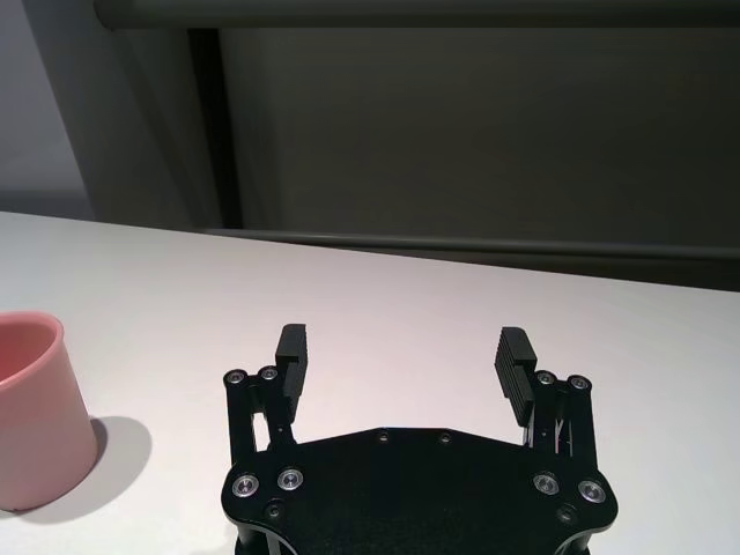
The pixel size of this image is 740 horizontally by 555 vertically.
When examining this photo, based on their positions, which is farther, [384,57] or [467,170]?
[467,170]

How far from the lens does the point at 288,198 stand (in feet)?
3.169

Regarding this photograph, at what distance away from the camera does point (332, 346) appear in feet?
1.110

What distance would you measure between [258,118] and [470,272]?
63.8 cm

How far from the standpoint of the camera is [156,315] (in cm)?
37.3

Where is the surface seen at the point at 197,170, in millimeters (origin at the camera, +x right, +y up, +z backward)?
(-351, 224, -908)

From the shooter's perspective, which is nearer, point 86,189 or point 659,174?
point 86,189

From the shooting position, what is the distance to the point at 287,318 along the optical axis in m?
0.370

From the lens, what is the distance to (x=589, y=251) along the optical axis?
0.718m

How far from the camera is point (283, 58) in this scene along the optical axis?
82.0cm

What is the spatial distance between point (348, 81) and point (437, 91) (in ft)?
0.529

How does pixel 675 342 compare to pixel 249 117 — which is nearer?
pixel 675 342

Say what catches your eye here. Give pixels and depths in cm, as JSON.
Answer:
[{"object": "cup", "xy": [36, 409], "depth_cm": 20.3}]

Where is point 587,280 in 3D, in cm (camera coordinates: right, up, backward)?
(20.0, 0.2, -42.2)

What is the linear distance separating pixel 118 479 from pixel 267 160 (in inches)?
30.73

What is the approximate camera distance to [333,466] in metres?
0.107

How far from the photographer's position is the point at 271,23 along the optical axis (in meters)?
0.613

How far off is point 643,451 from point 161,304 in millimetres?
367
